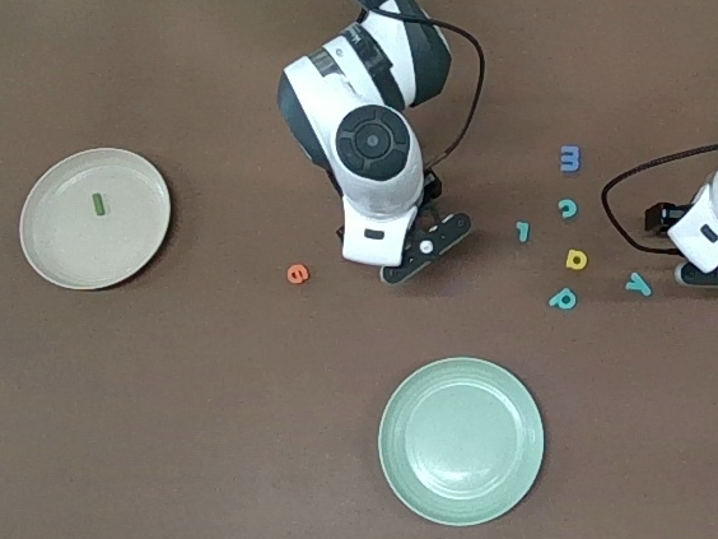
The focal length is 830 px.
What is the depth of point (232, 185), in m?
1.14
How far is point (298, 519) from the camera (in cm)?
100.2
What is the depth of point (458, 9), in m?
1.23
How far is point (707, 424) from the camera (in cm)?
103.8
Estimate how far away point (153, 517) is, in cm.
100.4
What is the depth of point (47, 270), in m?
1.09
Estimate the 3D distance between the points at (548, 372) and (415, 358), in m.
0.17
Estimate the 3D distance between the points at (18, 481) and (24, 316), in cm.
20.9
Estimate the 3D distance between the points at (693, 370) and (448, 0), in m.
0.63
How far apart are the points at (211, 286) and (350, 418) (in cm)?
25.9
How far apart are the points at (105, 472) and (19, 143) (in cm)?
48.2
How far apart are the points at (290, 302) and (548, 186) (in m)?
0.38
